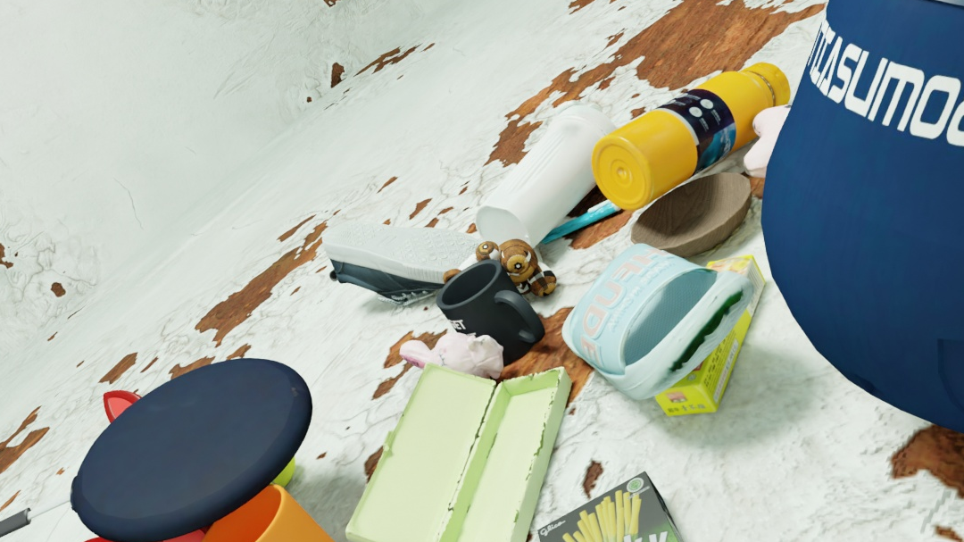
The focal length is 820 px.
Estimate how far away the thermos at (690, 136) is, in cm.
81.7
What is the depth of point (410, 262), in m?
0.948
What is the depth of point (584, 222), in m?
0.908
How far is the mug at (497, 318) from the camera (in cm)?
76.3
